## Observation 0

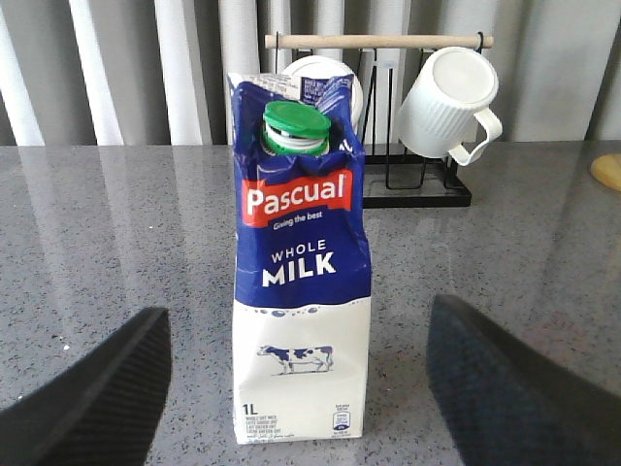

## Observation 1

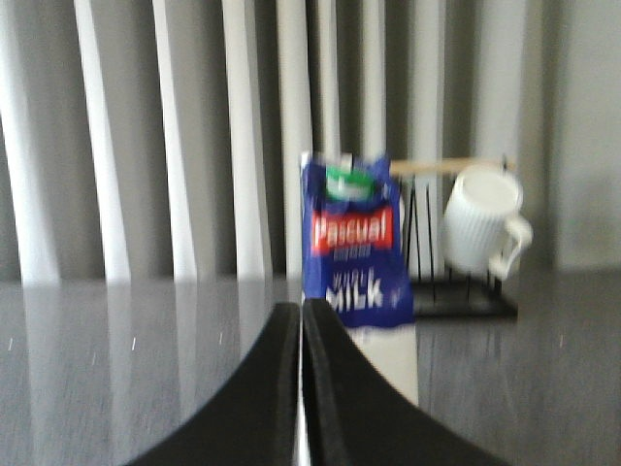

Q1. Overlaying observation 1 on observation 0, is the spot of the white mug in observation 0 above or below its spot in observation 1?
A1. Above.

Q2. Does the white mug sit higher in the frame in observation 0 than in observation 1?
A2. Yes.

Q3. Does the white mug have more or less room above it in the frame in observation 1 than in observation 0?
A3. More.

